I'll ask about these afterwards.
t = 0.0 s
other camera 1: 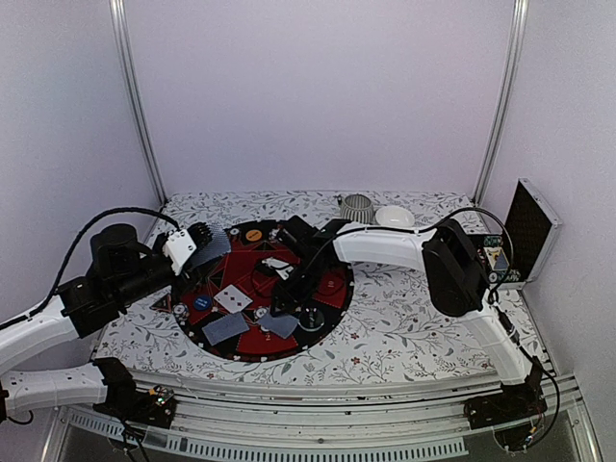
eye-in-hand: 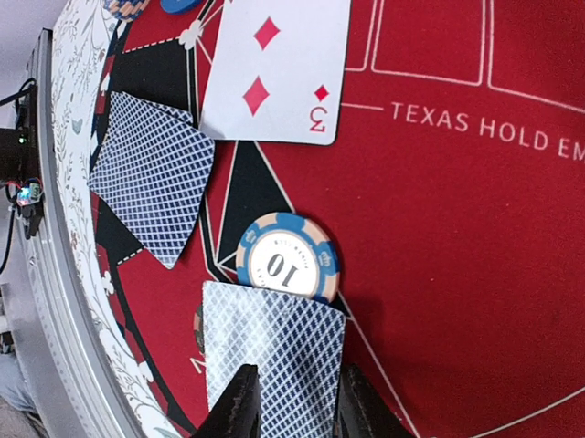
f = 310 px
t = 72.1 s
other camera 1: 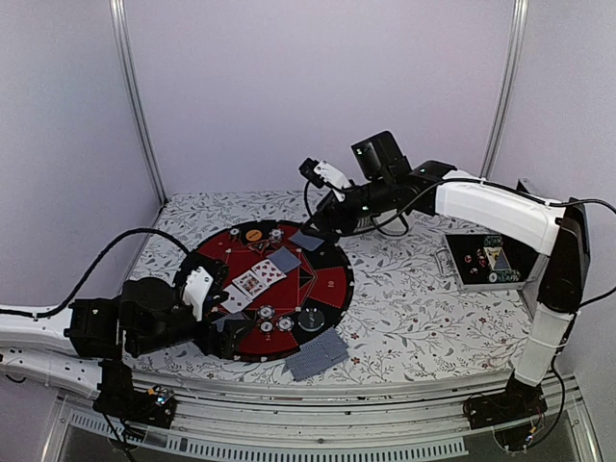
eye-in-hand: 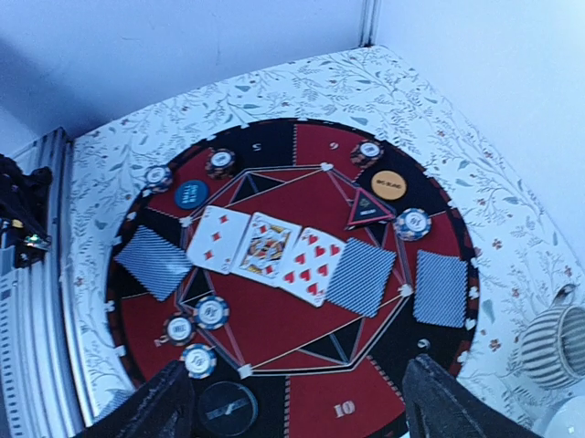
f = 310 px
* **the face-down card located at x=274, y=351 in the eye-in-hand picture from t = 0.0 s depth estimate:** 0.107 m
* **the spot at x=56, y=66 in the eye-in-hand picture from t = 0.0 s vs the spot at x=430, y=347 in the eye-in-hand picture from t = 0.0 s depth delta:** 0.159 m
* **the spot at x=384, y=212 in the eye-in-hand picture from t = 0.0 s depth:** 0.090 m
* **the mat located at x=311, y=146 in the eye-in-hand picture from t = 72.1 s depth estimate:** 0.460 m
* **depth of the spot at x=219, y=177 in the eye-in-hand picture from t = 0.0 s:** 0.120 m
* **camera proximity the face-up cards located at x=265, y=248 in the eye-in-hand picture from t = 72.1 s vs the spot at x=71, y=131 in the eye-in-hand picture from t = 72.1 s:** The face-up cards located at x=265, y=248 in the eye-in-hand picture from t = 72.1 s
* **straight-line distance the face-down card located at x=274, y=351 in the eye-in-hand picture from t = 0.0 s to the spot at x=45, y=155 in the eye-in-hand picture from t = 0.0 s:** 0.315 m
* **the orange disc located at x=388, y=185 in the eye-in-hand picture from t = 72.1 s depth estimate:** 0.416 m
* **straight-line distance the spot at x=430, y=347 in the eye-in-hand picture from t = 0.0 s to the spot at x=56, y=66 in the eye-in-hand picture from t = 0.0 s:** 0.397 m
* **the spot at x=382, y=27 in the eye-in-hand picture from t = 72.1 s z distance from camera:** 0.606 m
